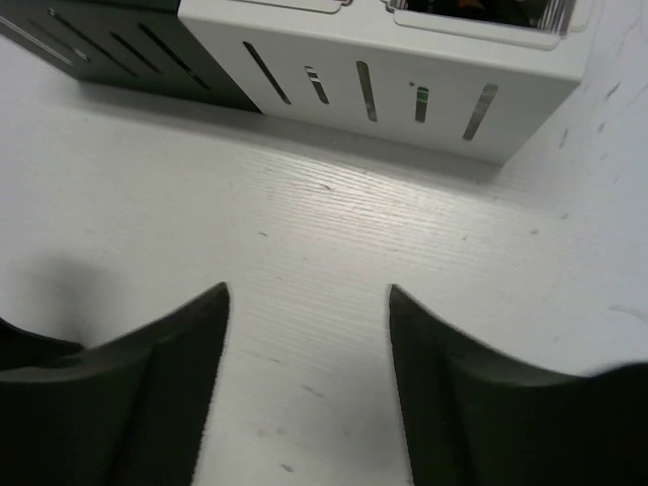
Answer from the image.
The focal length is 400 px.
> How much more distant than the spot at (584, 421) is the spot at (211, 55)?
190 mm.
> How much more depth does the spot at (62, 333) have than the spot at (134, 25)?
121 mm.
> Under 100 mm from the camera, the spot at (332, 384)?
No.
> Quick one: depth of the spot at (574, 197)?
270 mm.
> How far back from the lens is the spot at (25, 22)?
259 mm.
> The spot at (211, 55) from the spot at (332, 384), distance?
235 mm.
